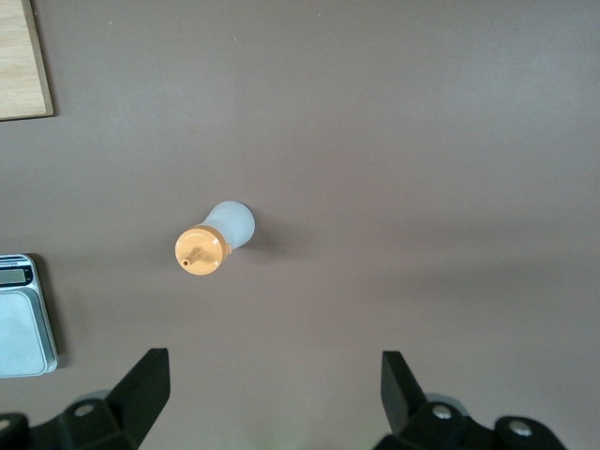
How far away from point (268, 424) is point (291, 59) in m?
0.584

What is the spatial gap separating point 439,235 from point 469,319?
0.145 metres

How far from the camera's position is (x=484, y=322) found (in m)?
0.564

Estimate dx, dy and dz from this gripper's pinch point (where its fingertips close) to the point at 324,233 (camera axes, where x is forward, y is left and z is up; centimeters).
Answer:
(38.1, -4.5, 4.9)

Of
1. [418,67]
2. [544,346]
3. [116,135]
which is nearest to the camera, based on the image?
[418,67]

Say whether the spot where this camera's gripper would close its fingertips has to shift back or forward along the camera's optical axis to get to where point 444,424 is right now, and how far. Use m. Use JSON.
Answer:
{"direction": "back", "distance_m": 0.064}

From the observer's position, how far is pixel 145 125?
0.522 metres

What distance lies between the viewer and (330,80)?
1.638 feet

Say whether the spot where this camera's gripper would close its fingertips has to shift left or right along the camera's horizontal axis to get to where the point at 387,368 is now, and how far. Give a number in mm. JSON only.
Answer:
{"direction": "right", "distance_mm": 43}

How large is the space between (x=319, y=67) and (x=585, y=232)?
0.455 meters

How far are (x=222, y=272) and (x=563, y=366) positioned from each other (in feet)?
1.846

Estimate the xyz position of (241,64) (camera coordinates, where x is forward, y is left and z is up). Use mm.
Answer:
(500, 84, 225)

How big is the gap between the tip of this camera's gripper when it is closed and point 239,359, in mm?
470

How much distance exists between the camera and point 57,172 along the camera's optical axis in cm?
54.2

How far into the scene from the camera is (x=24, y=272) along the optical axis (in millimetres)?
558

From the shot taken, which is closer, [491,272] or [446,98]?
[446,98]

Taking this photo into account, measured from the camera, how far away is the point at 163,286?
57.4cm

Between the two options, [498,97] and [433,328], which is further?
[433,328]

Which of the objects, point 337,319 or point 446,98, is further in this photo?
point 337,319

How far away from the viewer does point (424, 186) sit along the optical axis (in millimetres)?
524

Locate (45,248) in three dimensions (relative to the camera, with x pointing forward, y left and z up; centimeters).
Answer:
(56.9, 40.7, -3.5)

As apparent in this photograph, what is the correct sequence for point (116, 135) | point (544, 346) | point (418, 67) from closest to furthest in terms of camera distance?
1. point (418, 67)
2. point (116, 135)
3. point (544, 346)

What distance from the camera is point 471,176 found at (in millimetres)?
518

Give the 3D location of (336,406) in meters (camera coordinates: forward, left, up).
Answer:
(0.607, -0.057, -0.303)

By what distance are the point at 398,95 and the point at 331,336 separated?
0.376 m

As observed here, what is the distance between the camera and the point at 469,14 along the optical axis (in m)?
0.475

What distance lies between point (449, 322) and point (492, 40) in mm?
408
